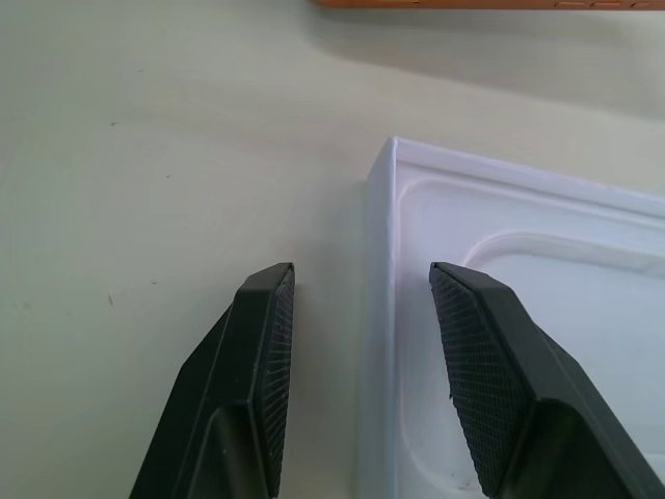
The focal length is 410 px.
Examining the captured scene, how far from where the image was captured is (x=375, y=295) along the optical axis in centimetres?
10.5

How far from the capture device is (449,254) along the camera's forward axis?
4.56 inches

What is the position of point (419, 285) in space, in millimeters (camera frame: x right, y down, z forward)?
(25, 10, 111)

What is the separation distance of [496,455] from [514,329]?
0.021 metres

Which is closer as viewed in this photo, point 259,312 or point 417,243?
point 259,312

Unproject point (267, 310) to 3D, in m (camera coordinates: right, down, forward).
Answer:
(-0.010, 0.011, 0.072)

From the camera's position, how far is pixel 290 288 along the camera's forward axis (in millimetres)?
97

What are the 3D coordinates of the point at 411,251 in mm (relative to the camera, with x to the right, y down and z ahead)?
(24, 0, 115)

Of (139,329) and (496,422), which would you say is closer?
(496,422)

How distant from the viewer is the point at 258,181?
0.126 metres

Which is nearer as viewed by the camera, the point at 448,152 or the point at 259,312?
the point at 259,312

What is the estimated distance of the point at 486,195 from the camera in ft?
0.410

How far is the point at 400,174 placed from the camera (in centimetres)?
12.3

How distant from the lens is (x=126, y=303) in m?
0.104

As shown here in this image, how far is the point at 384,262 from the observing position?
105mm

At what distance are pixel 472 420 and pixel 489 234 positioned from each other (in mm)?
61

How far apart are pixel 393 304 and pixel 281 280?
1.24 inches

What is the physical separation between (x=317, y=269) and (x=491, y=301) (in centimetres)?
5.2

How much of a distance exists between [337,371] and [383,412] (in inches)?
0.56

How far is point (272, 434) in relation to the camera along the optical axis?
67mm

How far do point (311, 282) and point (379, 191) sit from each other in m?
0.032
